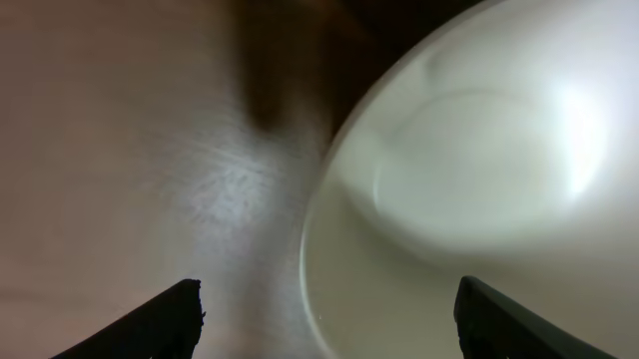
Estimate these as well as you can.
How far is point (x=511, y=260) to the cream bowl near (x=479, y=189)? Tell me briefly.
Looks like 4.8 cm.
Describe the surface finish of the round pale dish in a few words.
smooth and glossy, with a bright highlight
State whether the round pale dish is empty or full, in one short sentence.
The visible part of the dish looks empty.
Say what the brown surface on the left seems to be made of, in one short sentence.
It seems to be made of wood.
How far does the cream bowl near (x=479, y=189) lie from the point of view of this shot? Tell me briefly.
The camera is 17.1 cm from the cream bowl near (x=479, y=189).
